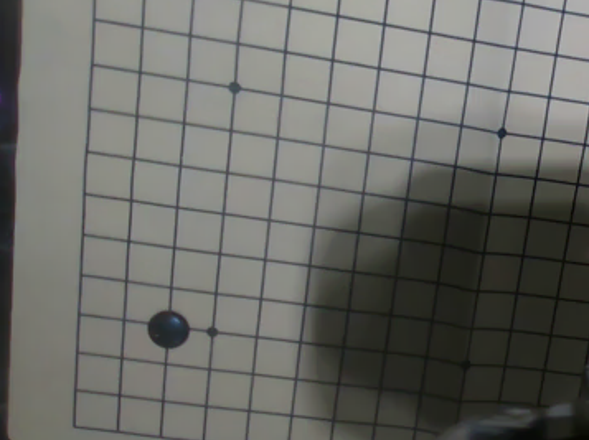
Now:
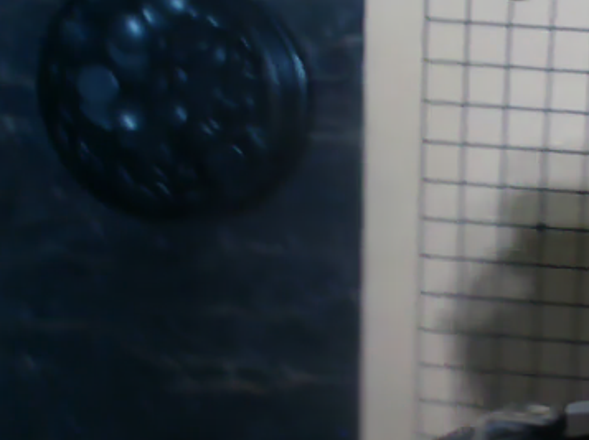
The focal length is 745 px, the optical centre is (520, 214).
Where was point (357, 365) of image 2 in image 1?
[10, 231]
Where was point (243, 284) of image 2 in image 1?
out of view
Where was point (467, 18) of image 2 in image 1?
out of view
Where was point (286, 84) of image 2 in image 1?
out of view
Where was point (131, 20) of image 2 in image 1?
out of view
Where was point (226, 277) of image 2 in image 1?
out of view
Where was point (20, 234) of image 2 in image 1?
out of view
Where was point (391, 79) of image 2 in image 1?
out of view
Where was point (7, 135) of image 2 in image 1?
out of view
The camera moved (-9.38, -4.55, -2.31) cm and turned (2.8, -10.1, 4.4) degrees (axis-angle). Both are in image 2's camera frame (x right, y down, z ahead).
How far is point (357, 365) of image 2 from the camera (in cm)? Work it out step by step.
In image 1: (10, 231)
Lens distortion: small
Without the rotation = (10, 231) rotated by (-2.8, 10.1, -4.4) degrees = (186, 295)
Disparity in x = 186 − 357 = -171 px
Pixels from centre = 186 − 520 = -334 px
Depth = (focal length × move right − pixels from centre × move ahead) / disparity = (745 × (-9.38) − (-334) × (-2.31)) / (-171) = (-6988.1 − 771.54) / (-171) = -7759.64 / (-171) = 45.4 cm
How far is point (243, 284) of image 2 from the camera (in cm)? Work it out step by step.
In image 1: out of view, so can't triangulate
Estimated depth ≈ 45.5 cm
